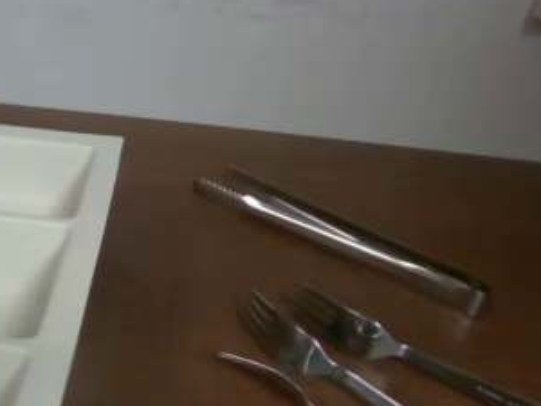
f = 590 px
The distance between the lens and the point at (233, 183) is 51cm.
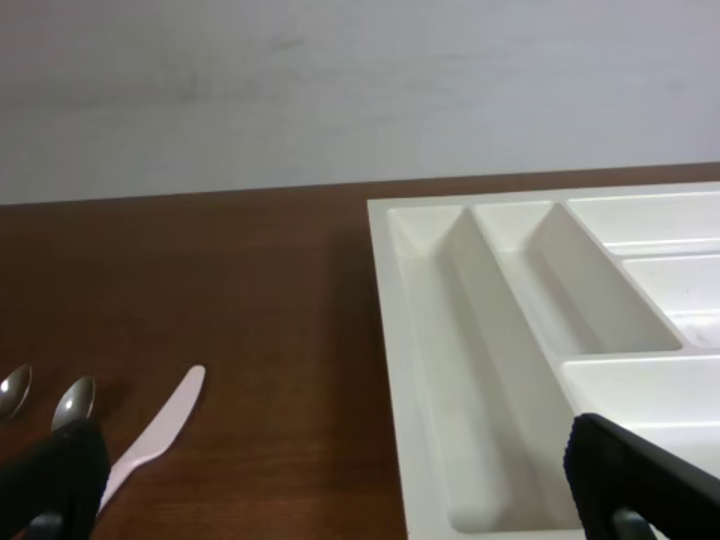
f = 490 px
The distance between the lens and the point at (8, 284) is 45cm.
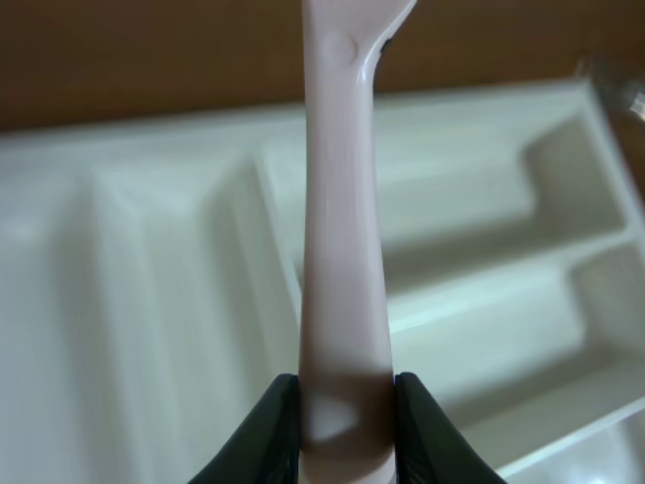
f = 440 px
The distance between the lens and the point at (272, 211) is 23cm.
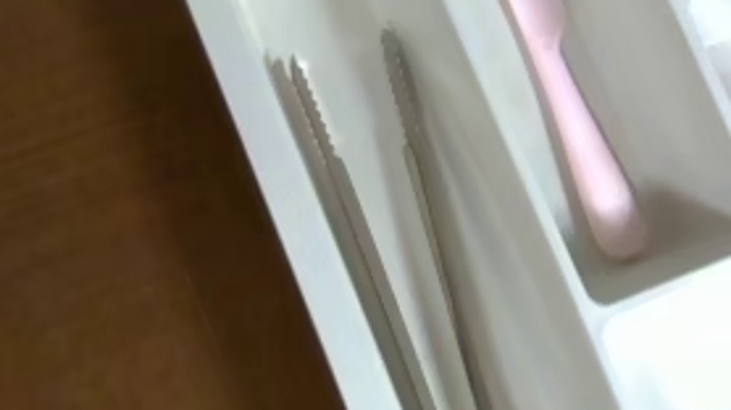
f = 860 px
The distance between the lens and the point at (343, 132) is 37cm.
